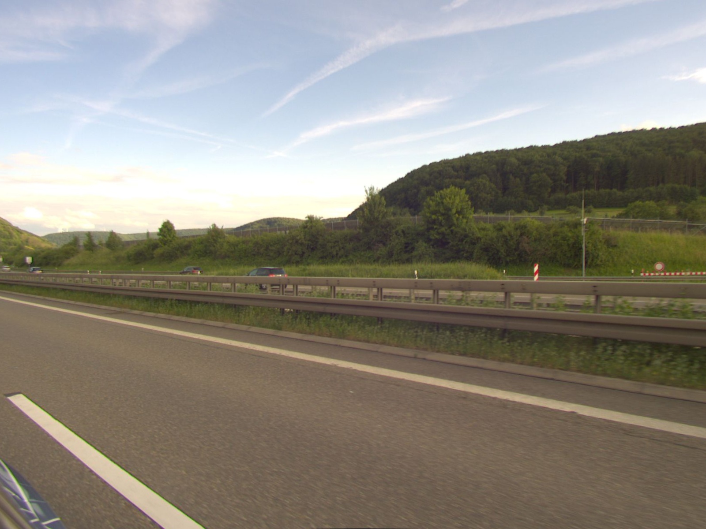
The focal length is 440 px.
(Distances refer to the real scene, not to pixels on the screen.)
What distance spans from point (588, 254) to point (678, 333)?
4128 centimetres

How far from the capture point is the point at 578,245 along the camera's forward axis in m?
42.2

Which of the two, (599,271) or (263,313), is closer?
(263,313)

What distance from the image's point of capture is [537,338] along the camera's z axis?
6.58 metres

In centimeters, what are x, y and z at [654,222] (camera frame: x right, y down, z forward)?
(3342, -449, 4796)

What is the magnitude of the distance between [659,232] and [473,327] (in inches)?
1875

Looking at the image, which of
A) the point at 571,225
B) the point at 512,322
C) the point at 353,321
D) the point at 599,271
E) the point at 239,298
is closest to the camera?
the point at 512,322

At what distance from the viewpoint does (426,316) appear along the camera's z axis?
761cm

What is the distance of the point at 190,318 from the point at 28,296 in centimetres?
1867

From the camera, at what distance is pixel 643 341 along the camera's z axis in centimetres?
572

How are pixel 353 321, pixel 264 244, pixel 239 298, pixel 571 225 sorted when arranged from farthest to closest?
pixel 264 244
pixel 571 225
pixel 239 298
pixel 353 321

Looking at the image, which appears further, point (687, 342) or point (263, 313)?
point (263, 313)

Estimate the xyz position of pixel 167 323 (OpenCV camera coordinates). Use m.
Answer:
(-5.01, 1.56, 12.07)

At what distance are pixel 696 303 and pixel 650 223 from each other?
51.4 metres

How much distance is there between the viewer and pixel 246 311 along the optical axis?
11.9m

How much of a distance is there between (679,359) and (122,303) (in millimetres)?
16899

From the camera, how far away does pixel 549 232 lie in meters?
44.3

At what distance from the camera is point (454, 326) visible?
7790 millimetres

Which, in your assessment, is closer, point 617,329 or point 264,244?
point 617,329

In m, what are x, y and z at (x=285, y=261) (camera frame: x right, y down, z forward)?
(-10.05, -0.52, 66.17)

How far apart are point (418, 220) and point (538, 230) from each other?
731 inches

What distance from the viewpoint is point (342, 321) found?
910 cm

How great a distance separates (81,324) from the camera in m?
12.4
